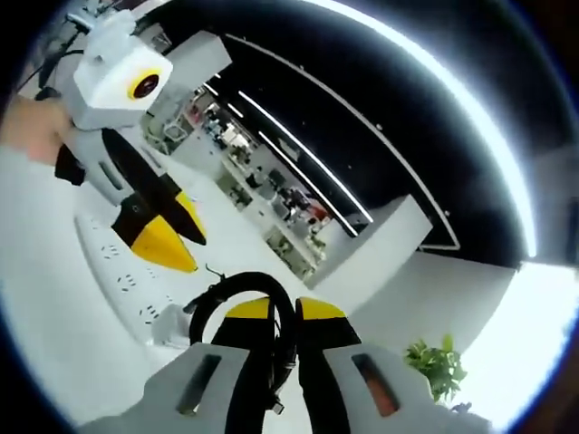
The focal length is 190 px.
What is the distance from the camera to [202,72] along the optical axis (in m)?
3.190

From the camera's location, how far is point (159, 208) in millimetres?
135

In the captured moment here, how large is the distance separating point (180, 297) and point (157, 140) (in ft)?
11.131

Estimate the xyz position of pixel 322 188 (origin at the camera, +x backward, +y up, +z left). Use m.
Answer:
(-5.268, 0.783, -0.909)

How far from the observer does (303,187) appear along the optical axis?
552.5 centimetres

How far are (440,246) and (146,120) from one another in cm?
615.7

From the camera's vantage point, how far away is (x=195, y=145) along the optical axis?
250.0cm

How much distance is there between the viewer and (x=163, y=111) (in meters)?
2.691

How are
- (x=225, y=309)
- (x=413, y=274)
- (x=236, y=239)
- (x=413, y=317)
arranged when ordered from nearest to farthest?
(x=225, y=309), (x=236, y=239), (x=413, y=317), (x=413, y=274)

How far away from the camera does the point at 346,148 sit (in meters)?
3.552

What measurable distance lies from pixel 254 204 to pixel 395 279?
3.087 m

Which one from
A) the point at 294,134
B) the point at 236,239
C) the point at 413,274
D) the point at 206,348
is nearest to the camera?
the point at 206,348

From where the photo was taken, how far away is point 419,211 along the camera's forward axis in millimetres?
2555

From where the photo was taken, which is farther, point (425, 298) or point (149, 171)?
point (425, 298)

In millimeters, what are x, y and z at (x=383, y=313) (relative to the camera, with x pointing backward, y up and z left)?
(-2725, -1676, -1633)

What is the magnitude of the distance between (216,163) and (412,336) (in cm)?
367.1

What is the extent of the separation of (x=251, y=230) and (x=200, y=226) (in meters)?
0.865

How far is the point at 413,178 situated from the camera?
2.338 meters

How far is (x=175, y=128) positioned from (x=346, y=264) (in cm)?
343.3

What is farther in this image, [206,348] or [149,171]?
[149,171]

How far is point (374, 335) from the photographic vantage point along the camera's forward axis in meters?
2.406

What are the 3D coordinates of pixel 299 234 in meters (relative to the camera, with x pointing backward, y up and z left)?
(-4.534, -0.407, -0.235)

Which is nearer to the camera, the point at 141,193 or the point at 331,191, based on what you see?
the point at 141,193
